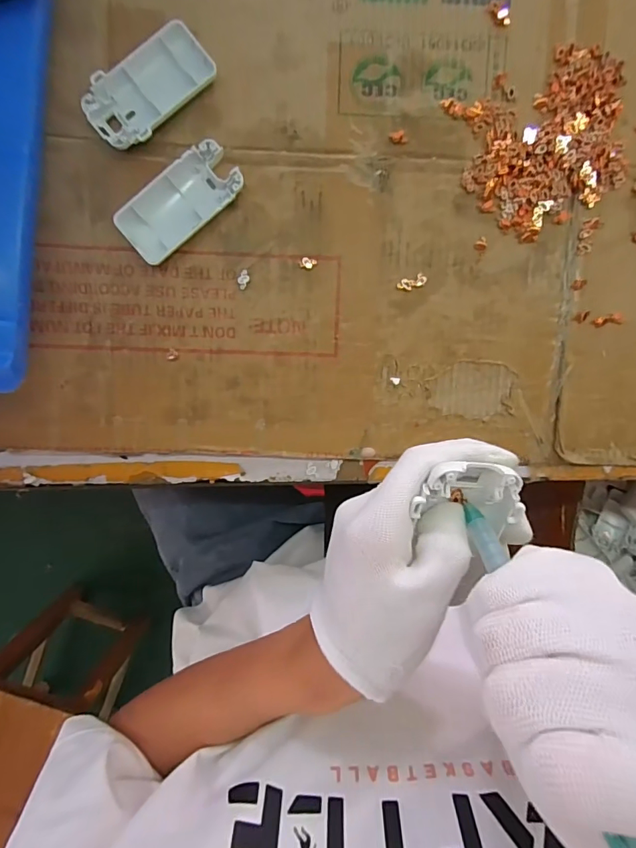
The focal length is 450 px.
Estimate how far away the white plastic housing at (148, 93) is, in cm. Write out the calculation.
Edges: (93, 129), (200, 43)
Actual size ≈ 10.1 cm
Size in the image = sqrt((200 - 93)^2 + (129 - 43)^2) = 137 px
Depth = focal length * actual size / size in the image = 450 * 10.1 / 137 = 33.2 cm
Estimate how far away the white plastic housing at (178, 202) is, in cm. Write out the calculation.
Edges: (124, 237), (223, 150)
Actual size ≈ 9.8 cm
Size in the image = sqrt((223 - 124)^2 + (237 - 150)^2) = 132 px
Depth = focal length * actual size / size in the image = 450 * 9.8 / 132 = 33.4 cm
